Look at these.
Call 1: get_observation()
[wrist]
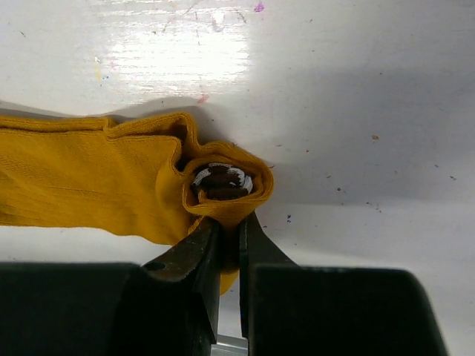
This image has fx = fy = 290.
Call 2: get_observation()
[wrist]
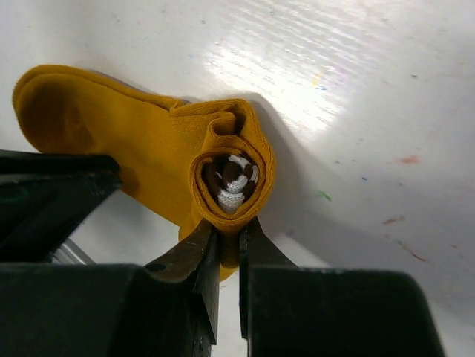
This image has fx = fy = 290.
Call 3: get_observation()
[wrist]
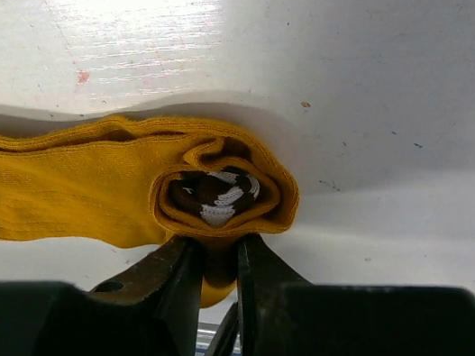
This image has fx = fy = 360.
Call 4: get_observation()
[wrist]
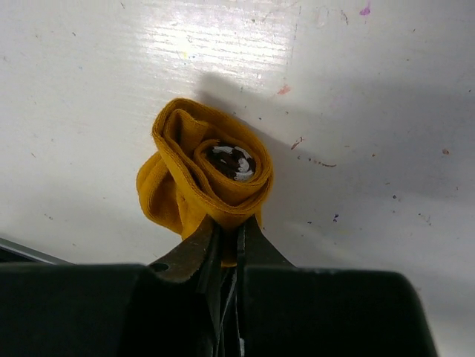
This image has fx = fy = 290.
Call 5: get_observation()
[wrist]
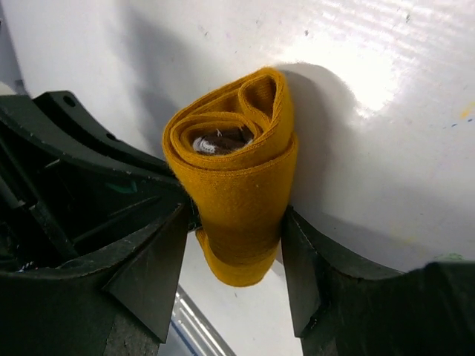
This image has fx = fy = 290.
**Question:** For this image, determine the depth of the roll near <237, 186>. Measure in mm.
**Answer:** I'd estimate 106 millimetres.

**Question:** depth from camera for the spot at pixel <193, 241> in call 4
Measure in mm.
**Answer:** Maybe 96 millimetres.

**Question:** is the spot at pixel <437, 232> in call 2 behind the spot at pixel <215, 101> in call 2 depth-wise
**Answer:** No

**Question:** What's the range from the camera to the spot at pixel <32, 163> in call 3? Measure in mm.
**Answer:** It's roughly 137 millimetres from the lens.

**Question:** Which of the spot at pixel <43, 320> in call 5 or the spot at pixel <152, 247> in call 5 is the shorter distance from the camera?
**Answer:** The spot at pixel <43, 320> in call 5.

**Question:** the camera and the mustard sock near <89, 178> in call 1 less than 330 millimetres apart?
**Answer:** Yes

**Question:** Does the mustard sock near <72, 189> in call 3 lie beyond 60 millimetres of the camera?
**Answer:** Yes

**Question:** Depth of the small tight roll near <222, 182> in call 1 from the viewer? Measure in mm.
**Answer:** It's 135 millimetres away.

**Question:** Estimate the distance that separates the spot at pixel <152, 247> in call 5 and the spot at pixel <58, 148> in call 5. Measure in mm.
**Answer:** 82 millimetres or so.

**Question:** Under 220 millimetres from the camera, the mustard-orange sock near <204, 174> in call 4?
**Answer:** Yes

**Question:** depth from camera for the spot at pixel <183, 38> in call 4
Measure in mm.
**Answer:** It's roughly 126 millimetres from the lens.

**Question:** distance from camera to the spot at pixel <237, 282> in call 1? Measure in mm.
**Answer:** The spot at pixel <237, 282> in call 1 sits about 213 millimetres away.

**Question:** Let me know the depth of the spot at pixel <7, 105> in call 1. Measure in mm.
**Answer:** About 146 millimetres from the camera.

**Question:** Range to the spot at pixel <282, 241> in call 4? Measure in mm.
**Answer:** 192 millimetres from the camera.

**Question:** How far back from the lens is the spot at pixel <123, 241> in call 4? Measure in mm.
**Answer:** Close to 262 millimetres.

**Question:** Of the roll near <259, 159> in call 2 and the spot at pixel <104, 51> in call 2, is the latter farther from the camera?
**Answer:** Yes

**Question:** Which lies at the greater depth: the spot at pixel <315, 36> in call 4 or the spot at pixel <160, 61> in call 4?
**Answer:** The spot at pixel <160, 61> in call 4, by depth.

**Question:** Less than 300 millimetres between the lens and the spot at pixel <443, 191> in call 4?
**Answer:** Yes

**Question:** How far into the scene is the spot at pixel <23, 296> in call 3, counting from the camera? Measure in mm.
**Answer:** I'd estimate 33 millimetres.

